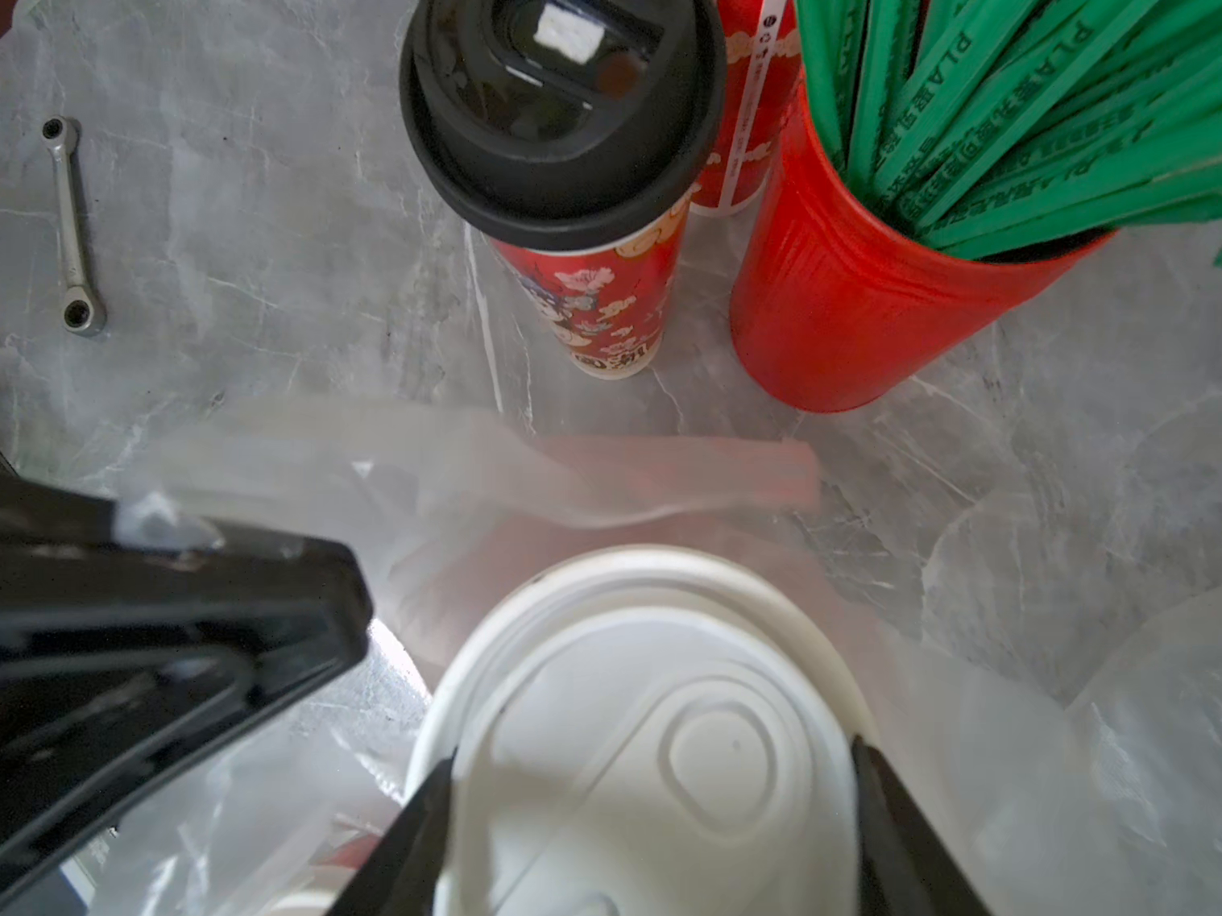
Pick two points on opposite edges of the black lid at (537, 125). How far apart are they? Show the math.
Physical span ≈ 8.3 cm
Edges: (407, 125), (718, 125)
Apparent span = 718 − 407 = 311 px
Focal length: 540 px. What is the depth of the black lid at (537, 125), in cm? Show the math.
Depth = focal length × physical span / apparent span = 540 × 8.3 / 311 = 14.4 cm
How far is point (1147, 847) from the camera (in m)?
0.269
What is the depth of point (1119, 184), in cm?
14.1
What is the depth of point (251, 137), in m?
0.342
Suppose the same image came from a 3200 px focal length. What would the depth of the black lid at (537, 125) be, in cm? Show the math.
Depth = focal length × physical span / apparent span = 3200 × 8.3 / 311 = 85.4 cm
